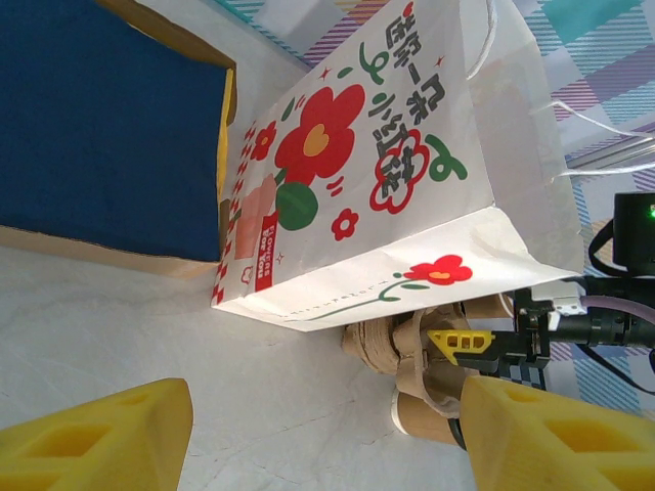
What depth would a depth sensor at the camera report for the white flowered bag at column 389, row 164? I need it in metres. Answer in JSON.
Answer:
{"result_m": 0.235}
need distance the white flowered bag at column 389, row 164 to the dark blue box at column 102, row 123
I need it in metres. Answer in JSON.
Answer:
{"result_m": 0.220}
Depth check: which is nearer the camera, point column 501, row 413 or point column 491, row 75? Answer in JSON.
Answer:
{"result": "point column 501, row 413"}
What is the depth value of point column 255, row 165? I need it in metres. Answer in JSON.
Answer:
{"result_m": 0.381}
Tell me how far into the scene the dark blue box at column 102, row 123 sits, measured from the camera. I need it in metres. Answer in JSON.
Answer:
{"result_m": 0.301}
